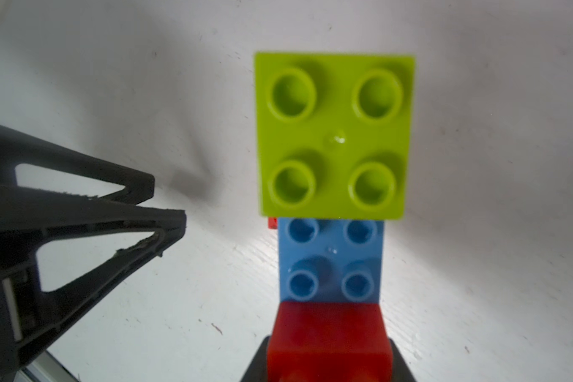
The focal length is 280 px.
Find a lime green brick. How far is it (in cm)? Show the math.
Location: (333, 102)
Endpoints: (257, 134), (409, 138)
Size in pixels = sqrt((409 - 257)^2 + (138 - 134)^2) = 152 px
Real size ≈ 3.1 cm
Depth = focal length * real size / size in pixels = 280 * 3.1 / 152 = 5.7 cm
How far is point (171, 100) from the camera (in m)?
0.17
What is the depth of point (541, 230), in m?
0.14
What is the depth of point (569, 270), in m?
0.14
